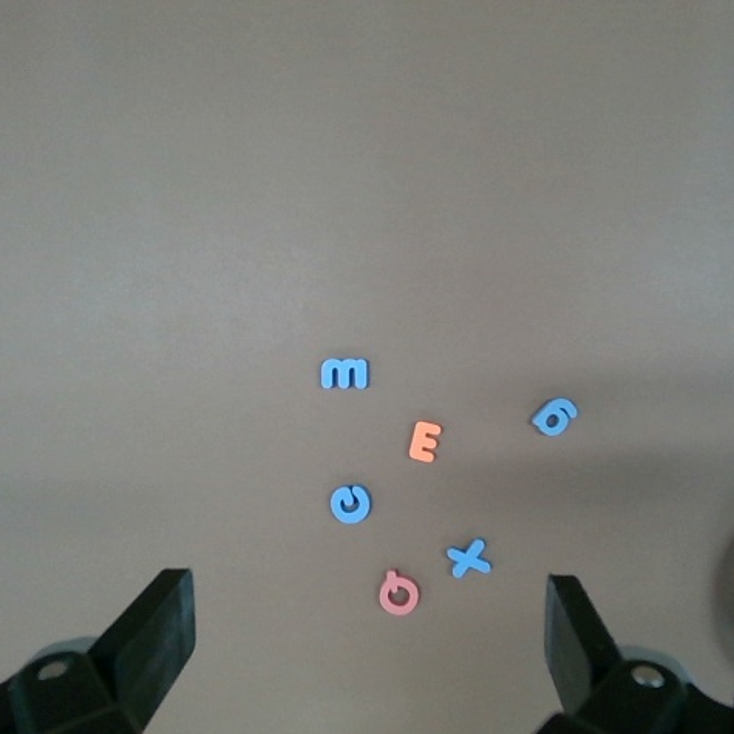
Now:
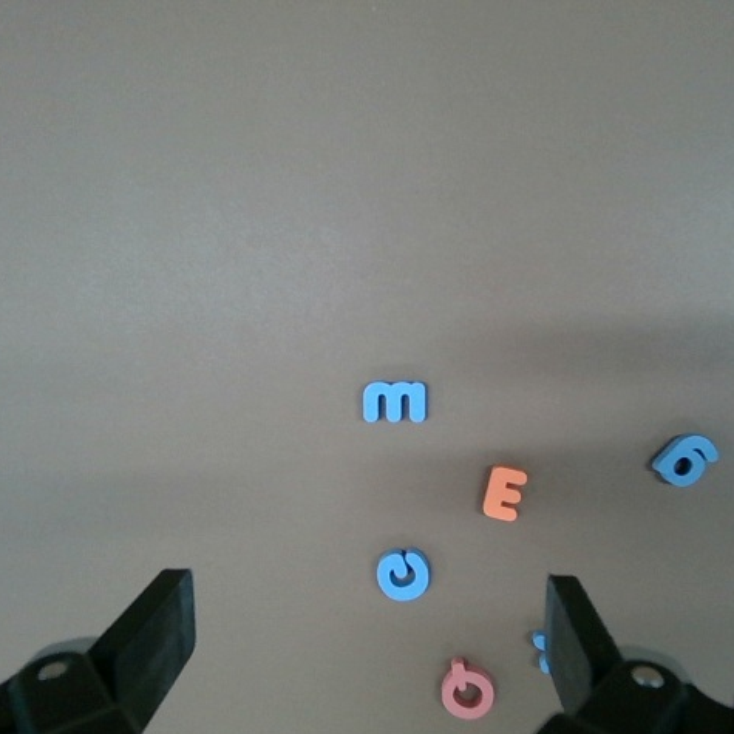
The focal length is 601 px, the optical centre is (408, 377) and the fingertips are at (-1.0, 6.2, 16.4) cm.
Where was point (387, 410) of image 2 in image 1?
[338, 379]
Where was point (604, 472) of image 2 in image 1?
[497, 425]
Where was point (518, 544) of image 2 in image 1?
[435, 479]
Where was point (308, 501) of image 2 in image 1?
[280, 449]
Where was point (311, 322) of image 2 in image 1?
[284, 314]
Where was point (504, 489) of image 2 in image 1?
[424, 438]
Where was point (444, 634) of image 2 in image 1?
[381, 549]
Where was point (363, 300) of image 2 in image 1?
[323, 299]
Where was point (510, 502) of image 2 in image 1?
[429, 448]
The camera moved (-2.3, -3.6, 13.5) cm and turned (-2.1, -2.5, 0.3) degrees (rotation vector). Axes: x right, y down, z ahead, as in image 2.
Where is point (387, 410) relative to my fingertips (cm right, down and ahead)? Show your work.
Match in image 1: (338, 379)
Lens distortion: small
Corrected for the turn = (338, 379) rotated by (2.1, 2.5, -0.3) degrees = (364, 357)
Disparity in y = 357 - 410 = -53 px
Pixels from centre = 357 - 377 = -20 px
Depth = (focal length · move down - pixels from centre · move ahead) / disparity = (601 · (-3.6) - (-20) · 13.5) / (-53) = (-2163.6 - (-270)) / (-53) = -1893.6 / (-53) = 35.7 cm
Right of the camera = (x - centre x) · depth / focal length = (387 - 408) · 35.7 / 601 = -1.2 cm
Down from the camera = (y - centre y) · depth / focal length = (410 - 377) · 35.7 / 601 = 2.0 cm
Offset = (right, down, depth) - fingertips = (-1.2, 2.0, 35.7) - (-1.0, 6.2, 16.4) = (-0.2, -4.2, 19.3) cm
Between the fingers? no
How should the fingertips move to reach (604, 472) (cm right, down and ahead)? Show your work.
Match in image 1: (497, 425)
Lens distortion: small
Corrected for the turn = (497, 425) rotated by (2.1, 2.5, -0.3) degrees = (524, 403)
Disparity in x = 524 - 604 = -80 px
Pixels from centre = 524 - 408 = 116 px
Depth = (focal length · move right - pixels from centre · move ahead) / disparity = (601 · (-2.3) - 116 · 13.5) / (-80) = (-1382.3 - 1566) / (-80) = -2948.3 / (-80) = 36.9 cm
Right of the camera = (x - centre x) · depth / focal length = (604 - 408) · 36.9 / 601 = 12.0 cm
Down from the camera = (y - centre y) · depth / focal length = (472 - 377) · 36.9 / 601 = 5.8 cm
Offset = (right, down, depth) - fingertips = (12.0, 5.8, 36.9) - (-1.0, 6.2, 16.4) = (13.0, -0.4, 20.5) cm
Between the fingers? no
